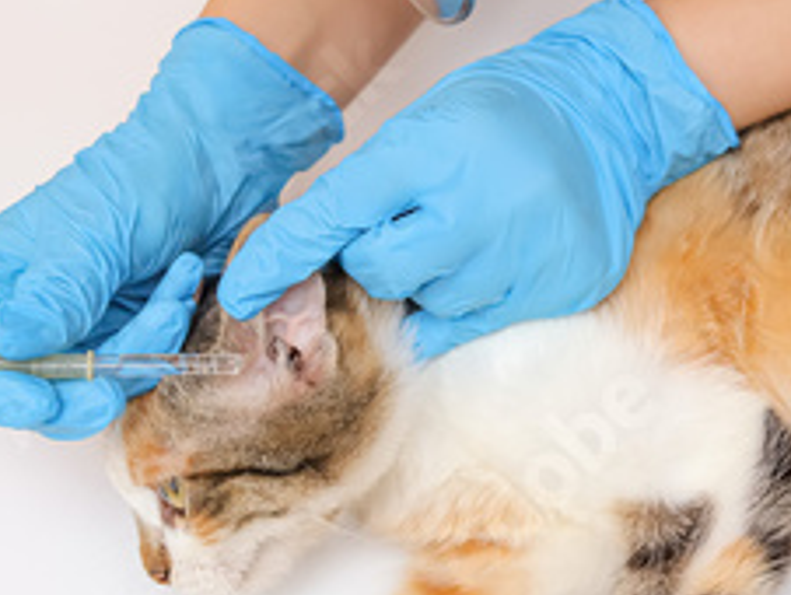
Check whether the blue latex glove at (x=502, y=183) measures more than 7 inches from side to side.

no

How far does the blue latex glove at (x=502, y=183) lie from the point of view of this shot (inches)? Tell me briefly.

It's roughly 29.6 inches from the lens.

